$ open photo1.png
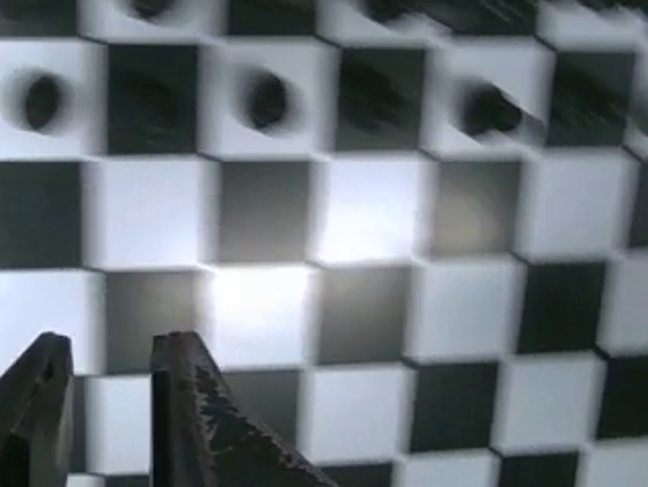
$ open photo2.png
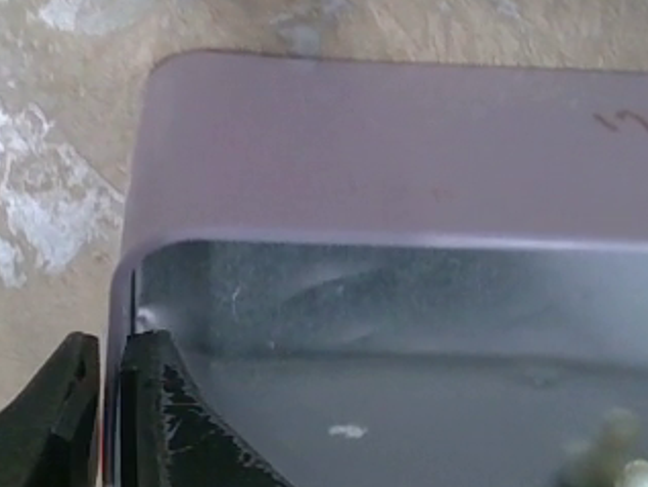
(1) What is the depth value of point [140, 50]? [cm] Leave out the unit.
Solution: 14.5
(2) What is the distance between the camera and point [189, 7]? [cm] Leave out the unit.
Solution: 14.1
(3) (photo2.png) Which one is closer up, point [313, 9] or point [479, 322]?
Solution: point [313, 9]
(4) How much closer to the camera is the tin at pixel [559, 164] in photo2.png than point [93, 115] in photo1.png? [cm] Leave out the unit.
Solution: 9.7
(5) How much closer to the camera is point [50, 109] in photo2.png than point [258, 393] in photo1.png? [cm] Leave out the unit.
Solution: 11.5
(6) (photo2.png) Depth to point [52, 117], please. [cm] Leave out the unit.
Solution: 15.0
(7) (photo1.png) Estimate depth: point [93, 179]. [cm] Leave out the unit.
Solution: 23.0
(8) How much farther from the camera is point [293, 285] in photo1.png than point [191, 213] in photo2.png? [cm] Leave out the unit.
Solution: 14.9
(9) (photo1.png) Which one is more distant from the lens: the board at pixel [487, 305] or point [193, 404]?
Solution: board at pixel [487, 305]
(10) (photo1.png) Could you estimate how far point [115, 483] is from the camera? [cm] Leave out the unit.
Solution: 25.9
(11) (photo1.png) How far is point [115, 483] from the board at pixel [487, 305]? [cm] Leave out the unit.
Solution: 12.3
